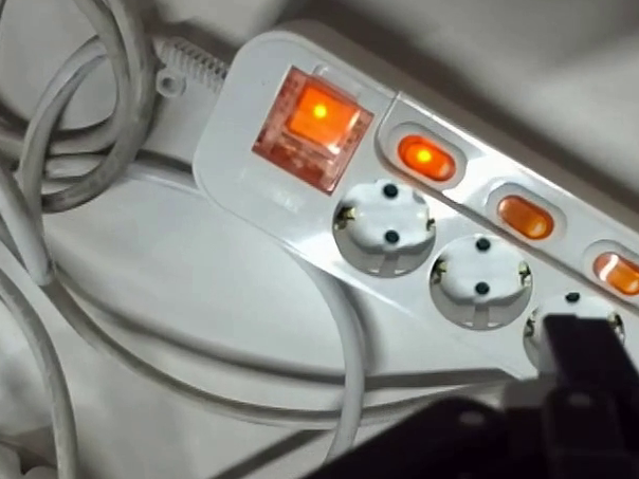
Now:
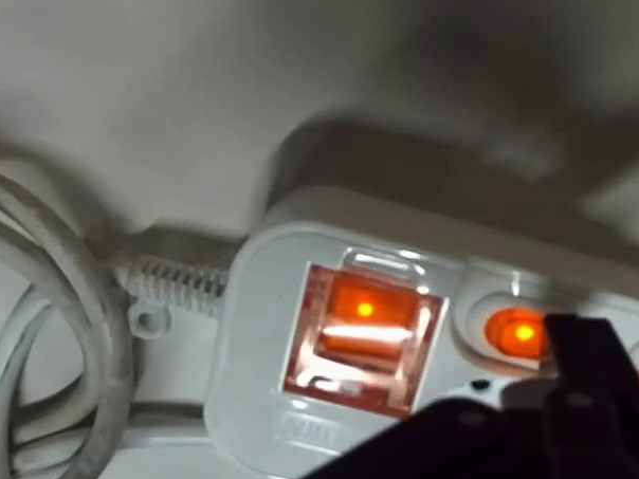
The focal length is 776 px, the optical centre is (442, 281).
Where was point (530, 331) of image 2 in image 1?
[429, 158]
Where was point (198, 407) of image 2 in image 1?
[187, 165]
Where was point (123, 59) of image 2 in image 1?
out of view
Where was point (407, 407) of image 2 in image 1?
[332, 187]
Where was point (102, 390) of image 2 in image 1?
[124, 125]
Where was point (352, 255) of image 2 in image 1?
[321, 67]
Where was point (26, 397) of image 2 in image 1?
[65, 123]
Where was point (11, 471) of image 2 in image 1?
[43, 170]
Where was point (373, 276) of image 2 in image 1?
[332, 86]
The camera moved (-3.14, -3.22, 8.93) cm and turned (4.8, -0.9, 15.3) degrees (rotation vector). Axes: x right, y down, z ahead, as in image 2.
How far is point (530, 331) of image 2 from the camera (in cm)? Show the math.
Same point in image 1: (429, 158)
Lens distortion: small
Corrected for the turn = (429, 158) rotated by (-4.8, 0.9, -15.3) degrees = (418, 229)
Shift in x = 418 − 530 = -112 px
Pixels from centre = 418 − 442 = -24 px
Depth = (focal length × move right − pixels from centre × move ahead) ÷ shift = (776 × (-3.14) − (-24) × 8.93) ÷ (-112) = (-2436.64 − (-214.32)) ÷ (-112) = -2222.32 ÷ (-112) = 19.8 cm
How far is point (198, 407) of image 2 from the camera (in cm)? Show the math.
Same point in image 1: (187, 165)
Lens distortion: small
Corrected for the turn = (187, 165) rotated by (-4.8, 0.9, -15.3) degrees = (189, 299)
Shift in y = 299 − 407 = -108 px
Pixels from centre = 299 − 281 = 18 px
Depth = (focal length × move down − pixels from centre × move ahead) ÷ shift = (776 × (-3.22) − 18 × 8.93) ÷ (-108) = (-2498.72 − 160.74) ÷ (-108) = -2659.46 ÷ (-108) = 24.6 cm
